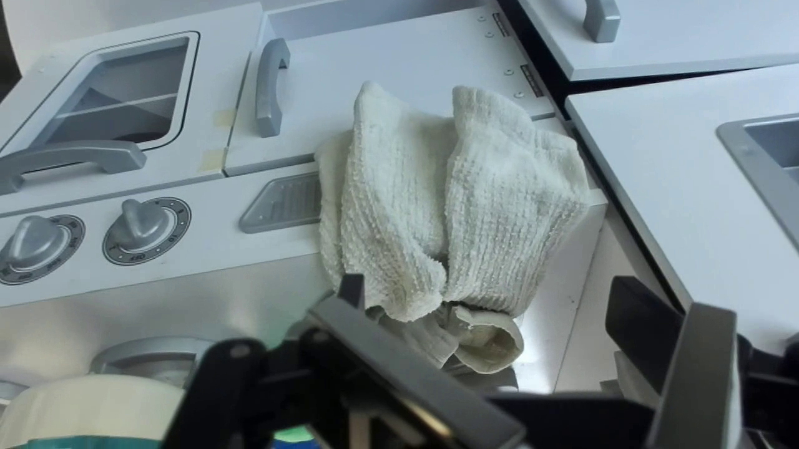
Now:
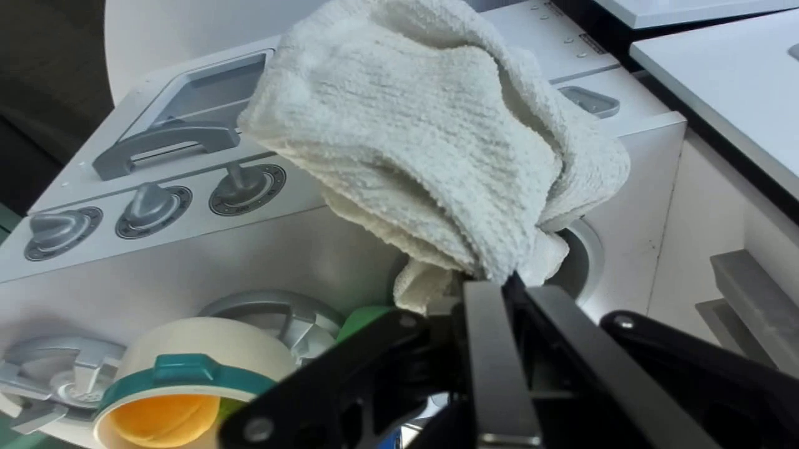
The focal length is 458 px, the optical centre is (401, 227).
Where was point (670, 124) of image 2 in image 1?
[595, 204]
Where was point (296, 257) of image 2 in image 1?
[199, 311]
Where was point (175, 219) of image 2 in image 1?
[62, 262]
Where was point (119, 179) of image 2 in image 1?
[5, 198]
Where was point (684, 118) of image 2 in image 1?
[606, 200]
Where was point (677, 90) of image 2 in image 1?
[603, 167]
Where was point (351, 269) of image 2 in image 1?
[261, 320]
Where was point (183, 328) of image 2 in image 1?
[68, 394]
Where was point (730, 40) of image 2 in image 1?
[663, 106]
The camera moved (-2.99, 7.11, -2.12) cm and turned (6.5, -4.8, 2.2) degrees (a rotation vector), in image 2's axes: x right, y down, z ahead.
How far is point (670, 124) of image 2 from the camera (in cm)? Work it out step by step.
In image 1: (595, 204)
Lens distortion: small
Without the rotation = (595, 204) rotated by (-6.5, 4.8, -2.2) degrees = (642, 248)
Disparity in y = 248 − 124 = 124 px
Pixels from centre = 248 − 227 = 21 px
Depth = (focal length × move down − pixels from centre × move ahead) ÷ disparity = (458 × 7.11 − 21 × (-2.12)) ÷ 124 = (3256.38 − (-44.52)) ÷ 124 = 3300.9 ÷ 124 = 26.6 cm
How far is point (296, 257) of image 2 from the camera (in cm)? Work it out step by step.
In image 1: (199, 311)
Lens distortion: small
Without the rotation = (199, 311) rotated by (-6.5, 4.8, -2.2) degrees = (243, 369)
Disparity in y = 369 − 257 = 112 px
Pixels from centre = 369 − 227 = 142 px
Depth = (focal length × move down − pixels from centre × move ahead) ÷ disparity = (458 × 7.11 − 142 × (-2.12)) ÷ 112 = (3256.38 − (-301.04)) ÷ 112 = 3557.42 ÷ 112 = 31.8 cm
